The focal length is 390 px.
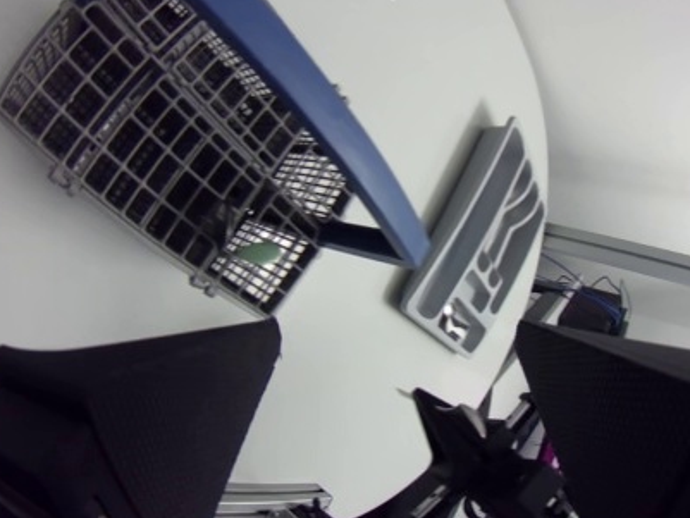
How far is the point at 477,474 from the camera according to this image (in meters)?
0.280

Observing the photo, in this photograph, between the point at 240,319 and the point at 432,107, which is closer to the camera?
the point at 240,319

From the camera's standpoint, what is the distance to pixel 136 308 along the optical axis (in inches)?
11.93

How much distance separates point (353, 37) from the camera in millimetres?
381

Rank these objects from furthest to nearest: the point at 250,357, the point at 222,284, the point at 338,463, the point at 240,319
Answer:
the point at 338,463
the point at 240,319
the point at 222,284
the point at 250,357

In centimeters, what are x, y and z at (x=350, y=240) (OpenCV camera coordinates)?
(0.3, -1.2, 24.2)

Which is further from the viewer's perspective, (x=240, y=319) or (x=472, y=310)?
(x=472, y=310)

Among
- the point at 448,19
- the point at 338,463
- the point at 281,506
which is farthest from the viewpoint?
the point at 338,463

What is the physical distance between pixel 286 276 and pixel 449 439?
0.186 meters

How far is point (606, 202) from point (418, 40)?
906 mm

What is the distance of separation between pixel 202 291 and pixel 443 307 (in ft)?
1.187

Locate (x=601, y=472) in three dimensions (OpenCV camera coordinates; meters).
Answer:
(0.050, 0.045, 0.058)

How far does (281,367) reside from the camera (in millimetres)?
431

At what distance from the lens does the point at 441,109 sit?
1.681 ft

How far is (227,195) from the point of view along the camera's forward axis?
0.222 m

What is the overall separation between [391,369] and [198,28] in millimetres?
521

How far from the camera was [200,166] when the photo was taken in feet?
0.675

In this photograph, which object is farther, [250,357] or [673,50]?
[673,50]

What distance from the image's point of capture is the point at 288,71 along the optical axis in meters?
0.112

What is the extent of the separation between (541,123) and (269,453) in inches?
33.26

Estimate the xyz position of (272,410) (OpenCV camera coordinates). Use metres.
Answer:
(-0.089, 0.179, 0.435)

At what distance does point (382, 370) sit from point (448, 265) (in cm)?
19.2

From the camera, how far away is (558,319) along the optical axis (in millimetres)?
1265
